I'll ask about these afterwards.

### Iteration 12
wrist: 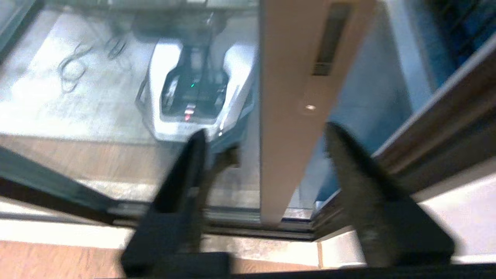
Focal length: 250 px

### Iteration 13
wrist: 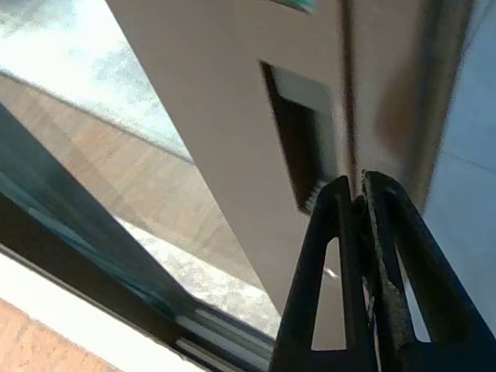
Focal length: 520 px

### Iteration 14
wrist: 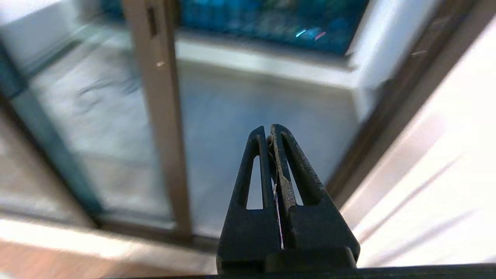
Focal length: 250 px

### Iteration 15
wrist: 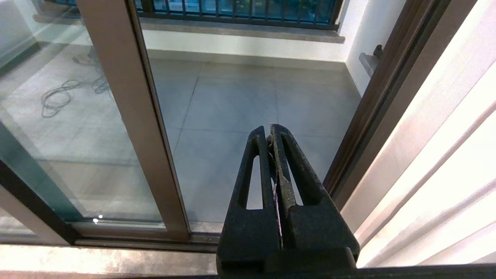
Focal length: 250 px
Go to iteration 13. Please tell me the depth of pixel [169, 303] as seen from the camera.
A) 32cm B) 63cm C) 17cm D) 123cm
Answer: D) 123cm
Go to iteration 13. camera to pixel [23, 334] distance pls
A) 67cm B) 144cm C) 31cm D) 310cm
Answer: B) 144cm
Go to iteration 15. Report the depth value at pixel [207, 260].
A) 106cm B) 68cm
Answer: A) 106cm
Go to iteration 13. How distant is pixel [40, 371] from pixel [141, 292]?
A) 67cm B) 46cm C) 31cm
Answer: B) 46cm
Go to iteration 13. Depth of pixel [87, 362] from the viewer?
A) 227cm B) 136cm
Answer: B) 136cm
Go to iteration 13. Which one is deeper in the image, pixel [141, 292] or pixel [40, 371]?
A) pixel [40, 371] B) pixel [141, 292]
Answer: A) pixel [40, 371]
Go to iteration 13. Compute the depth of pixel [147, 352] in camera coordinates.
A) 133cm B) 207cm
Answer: A) 133cm
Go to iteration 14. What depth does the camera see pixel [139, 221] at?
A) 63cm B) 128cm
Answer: B) 128cm
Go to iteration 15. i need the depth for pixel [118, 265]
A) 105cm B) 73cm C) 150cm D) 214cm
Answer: A) 105cm
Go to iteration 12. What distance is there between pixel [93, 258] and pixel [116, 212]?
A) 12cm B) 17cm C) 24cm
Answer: C) 24cm
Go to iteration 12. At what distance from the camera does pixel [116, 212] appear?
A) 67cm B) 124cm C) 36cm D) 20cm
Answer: B) 124cm
